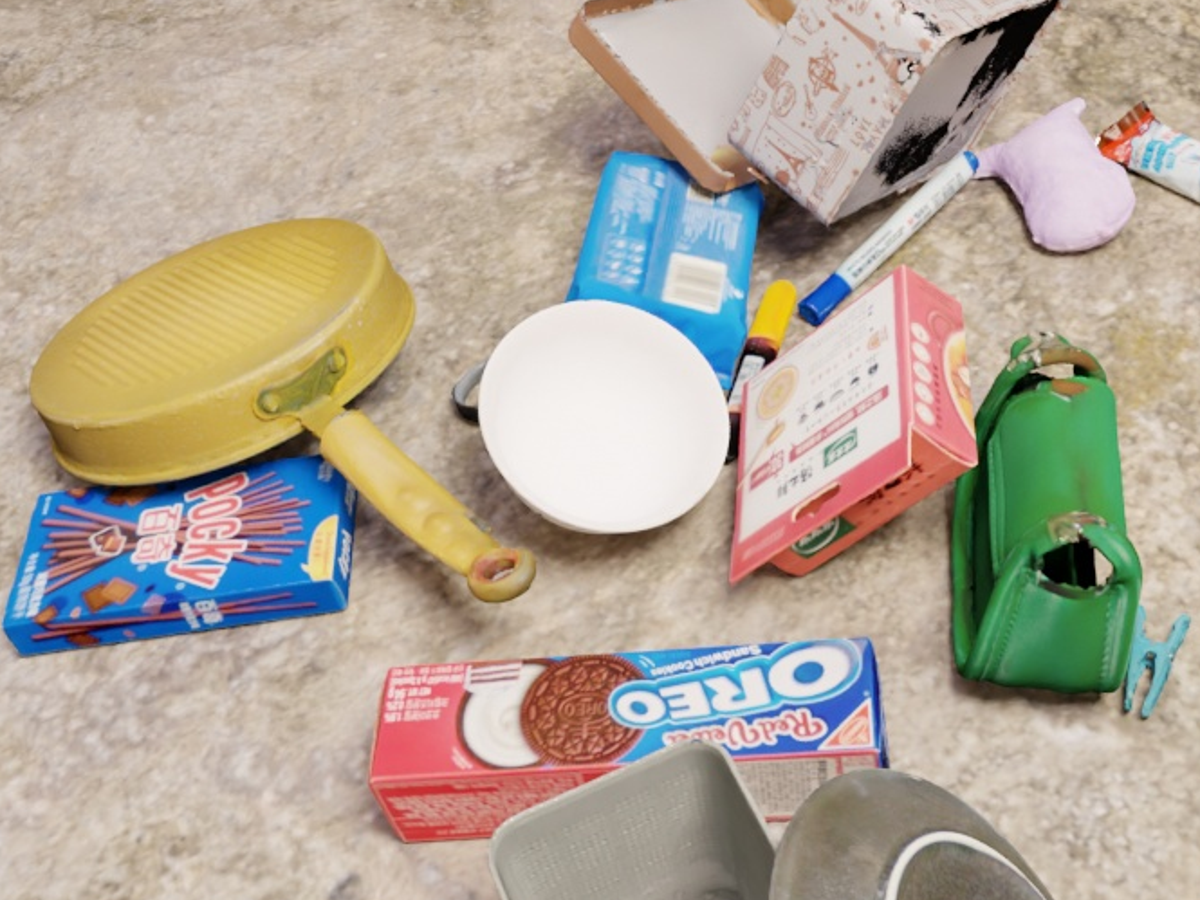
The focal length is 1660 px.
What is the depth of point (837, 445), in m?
0.734
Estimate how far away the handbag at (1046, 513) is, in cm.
70.4
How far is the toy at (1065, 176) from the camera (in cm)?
92.6
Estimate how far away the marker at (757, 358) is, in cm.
86.0
